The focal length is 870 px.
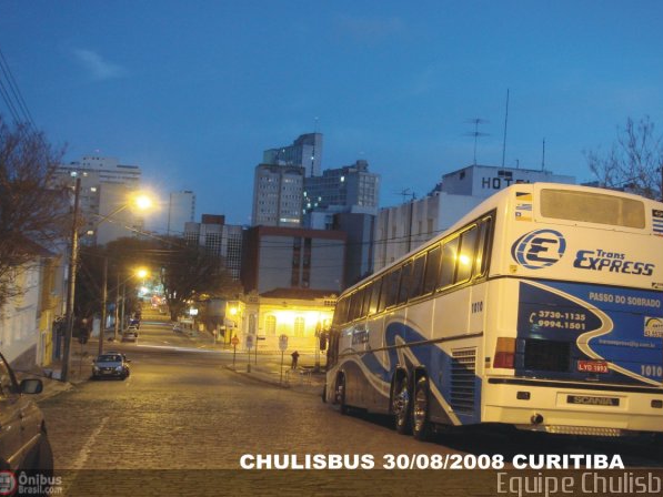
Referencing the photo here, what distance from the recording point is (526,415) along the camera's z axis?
11.8m

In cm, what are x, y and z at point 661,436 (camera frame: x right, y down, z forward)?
(571, 326, 1505)

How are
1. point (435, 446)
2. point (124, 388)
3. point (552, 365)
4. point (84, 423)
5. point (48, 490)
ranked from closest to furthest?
point (48, 490)
point (552, 365)
point (435, 446)
point (84, 423)
point (124, 388)

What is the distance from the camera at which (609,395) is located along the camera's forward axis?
472 inches

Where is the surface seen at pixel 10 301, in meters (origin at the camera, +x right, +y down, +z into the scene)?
(-14.77, 2.43, 40.28)

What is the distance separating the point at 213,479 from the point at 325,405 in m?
19.0

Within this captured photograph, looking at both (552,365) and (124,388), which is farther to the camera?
(124,388)

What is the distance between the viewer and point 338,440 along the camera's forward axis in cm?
1507

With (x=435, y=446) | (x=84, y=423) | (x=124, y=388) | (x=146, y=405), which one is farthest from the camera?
(x=124, y=388)

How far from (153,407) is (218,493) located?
44.3 ft

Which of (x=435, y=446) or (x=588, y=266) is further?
(x=435, y=446)

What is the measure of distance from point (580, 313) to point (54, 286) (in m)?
52.6

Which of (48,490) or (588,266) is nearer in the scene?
(48,490)

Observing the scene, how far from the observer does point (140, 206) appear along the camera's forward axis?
34.6 metres

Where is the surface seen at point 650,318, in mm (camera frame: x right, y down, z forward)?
(4488, 993, 12252)

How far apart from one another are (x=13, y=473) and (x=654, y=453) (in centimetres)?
1245

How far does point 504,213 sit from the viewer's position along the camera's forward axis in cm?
1209

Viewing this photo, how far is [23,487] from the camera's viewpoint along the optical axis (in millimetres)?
7522

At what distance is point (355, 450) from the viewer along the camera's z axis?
13466 mm

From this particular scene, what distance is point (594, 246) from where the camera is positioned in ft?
39.9

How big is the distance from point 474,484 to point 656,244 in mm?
4655

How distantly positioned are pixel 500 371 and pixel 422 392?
3887mm

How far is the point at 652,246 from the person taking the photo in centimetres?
1242
